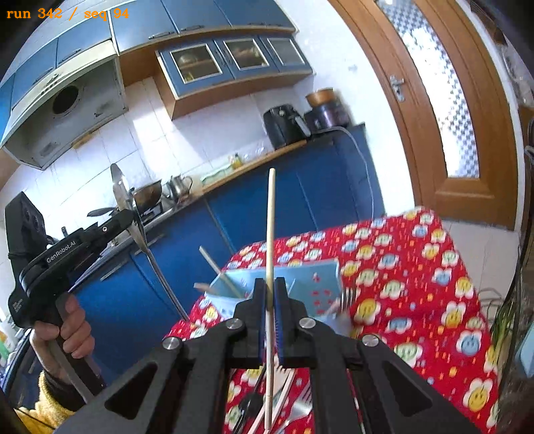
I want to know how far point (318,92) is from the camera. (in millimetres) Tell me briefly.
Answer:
The distance from the camera to point (318,92) is 1156 mm.
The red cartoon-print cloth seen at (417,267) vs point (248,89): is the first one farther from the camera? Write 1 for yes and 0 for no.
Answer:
0
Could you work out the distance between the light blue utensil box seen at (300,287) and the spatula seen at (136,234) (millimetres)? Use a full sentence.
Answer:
A straight line from the light blue utensil box seen at (300,287) to the spatula seen at (136,234) would be 221 mm long.
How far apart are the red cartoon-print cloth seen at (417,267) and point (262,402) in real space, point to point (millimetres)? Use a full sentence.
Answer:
A straight line from the red cartoon-print cloth seen at (417,267) to point (262,402) would be 310 mm long.
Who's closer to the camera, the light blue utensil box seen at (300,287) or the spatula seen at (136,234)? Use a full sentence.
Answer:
The nearer to the camera, of the light blue utensil box seen at (300,287) and the spatula seen at (136,234), is the spatula.
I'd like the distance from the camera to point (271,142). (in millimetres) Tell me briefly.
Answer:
In camera coordinates, point (271,142) has a depth of 1310 mm.
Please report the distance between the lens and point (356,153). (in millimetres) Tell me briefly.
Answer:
The camera sees point (356,153) at a depth of 1238 mm.
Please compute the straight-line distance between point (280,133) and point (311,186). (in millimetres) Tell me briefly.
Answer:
Straight-line distance, point (280,133) to point (311,186): 414 mm.
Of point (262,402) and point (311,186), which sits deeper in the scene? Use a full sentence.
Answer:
Of point (262,402) and point (311,186), the one sitting further away is point (311,186).
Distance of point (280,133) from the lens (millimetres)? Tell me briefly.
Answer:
Point (280,133) sits 1174 mm from the camera.
